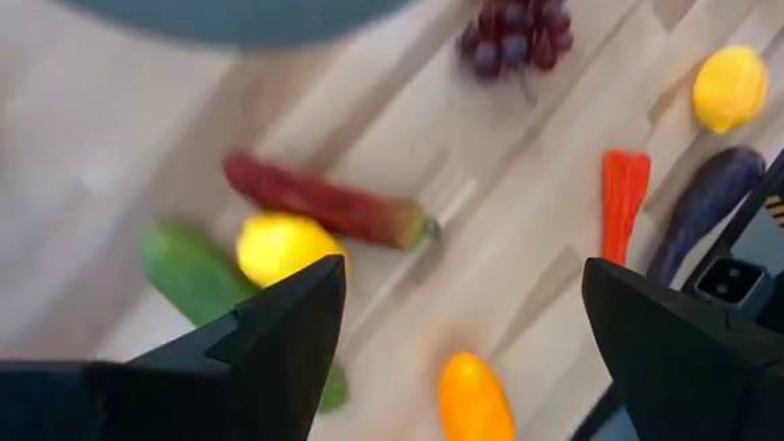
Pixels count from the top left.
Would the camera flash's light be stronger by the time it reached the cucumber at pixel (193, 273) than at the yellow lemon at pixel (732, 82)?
Yes.
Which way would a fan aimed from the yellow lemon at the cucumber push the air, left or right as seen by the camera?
Left.
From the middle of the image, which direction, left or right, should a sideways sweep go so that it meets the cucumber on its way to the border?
Left.
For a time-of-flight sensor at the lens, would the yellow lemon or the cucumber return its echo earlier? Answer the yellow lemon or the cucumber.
The cucumber.
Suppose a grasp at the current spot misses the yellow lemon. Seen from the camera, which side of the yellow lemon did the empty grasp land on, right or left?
Left.
